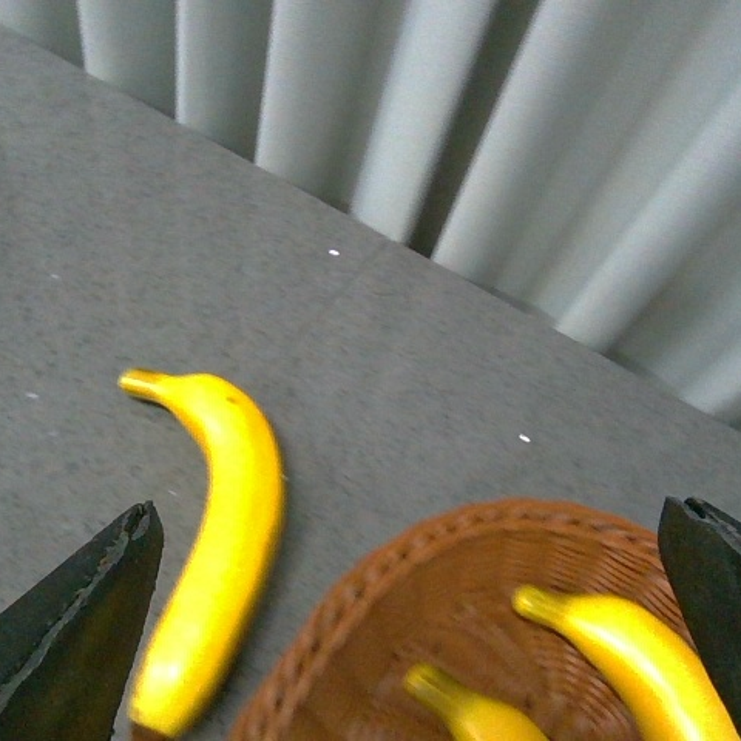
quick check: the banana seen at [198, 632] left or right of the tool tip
left

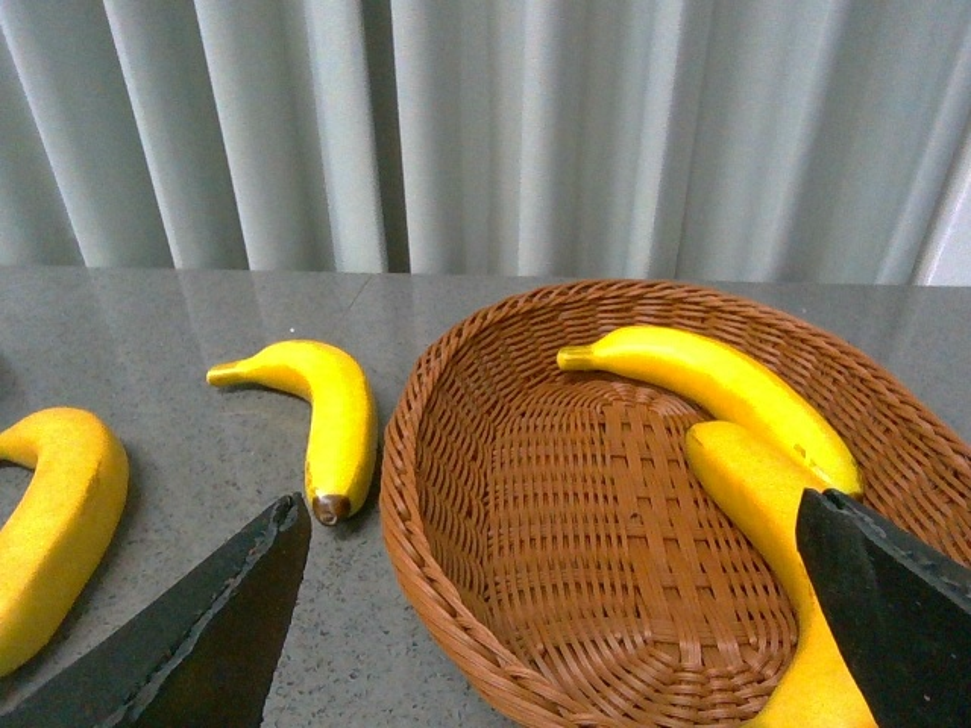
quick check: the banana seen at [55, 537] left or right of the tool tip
left

